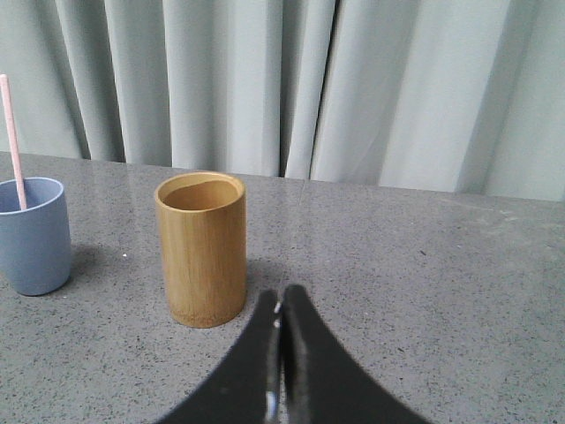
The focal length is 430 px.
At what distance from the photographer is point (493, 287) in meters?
0.487

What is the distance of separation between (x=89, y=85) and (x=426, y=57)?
0.532m

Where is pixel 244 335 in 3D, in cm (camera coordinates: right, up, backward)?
(-0.7, -2.7, -8.8)

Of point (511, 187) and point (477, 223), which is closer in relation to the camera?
point (477, 223)

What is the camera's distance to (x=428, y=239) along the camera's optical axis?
57.2 centimetres

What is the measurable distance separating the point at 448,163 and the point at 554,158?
0.154 m

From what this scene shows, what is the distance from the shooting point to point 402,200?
0.668 meters

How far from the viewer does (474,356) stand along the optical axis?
1.302 feet

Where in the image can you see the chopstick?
(13, 142)

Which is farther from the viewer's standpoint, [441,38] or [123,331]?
[441,38]

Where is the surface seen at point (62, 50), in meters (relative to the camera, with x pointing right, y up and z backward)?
(-0.350, 0.243, -0.707)

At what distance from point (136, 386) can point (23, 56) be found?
0.582 meters

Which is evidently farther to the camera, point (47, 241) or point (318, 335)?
point (47, 241)

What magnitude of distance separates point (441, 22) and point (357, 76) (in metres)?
0.133

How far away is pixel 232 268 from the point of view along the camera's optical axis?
0.397m

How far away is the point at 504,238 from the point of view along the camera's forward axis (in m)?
0.581

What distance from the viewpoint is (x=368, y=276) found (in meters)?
0.497

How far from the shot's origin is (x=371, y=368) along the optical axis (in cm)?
38.0

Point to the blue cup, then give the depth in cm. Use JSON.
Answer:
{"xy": [34, 235], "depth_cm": 40.8}

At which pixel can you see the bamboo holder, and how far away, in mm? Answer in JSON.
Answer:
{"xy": [201, 250], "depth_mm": 370}
